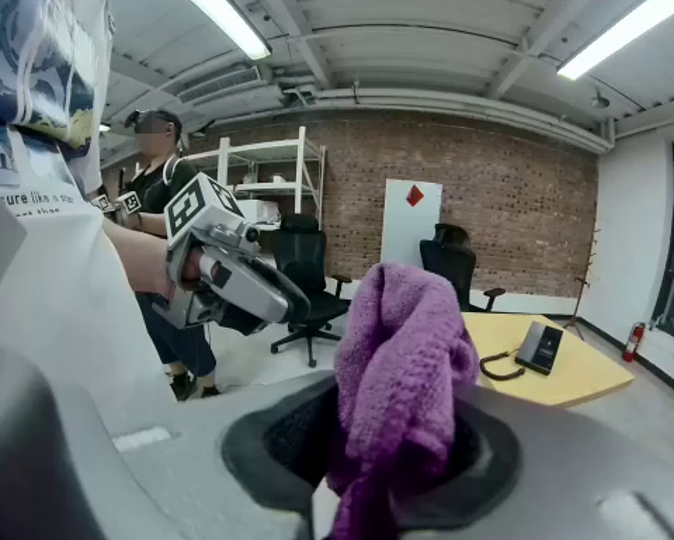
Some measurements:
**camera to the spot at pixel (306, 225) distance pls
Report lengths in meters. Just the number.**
1.81

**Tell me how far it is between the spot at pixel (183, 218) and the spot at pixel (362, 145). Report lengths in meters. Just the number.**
2.47

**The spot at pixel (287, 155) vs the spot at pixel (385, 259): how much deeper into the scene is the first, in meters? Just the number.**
0.37

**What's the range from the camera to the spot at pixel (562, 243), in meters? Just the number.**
1.80

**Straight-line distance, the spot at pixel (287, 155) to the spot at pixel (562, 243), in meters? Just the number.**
3.55

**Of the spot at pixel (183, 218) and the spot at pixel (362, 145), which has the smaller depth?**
spot at pixel (183, 218)

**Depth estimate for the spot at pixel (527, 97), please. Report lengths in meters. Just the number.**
1.46

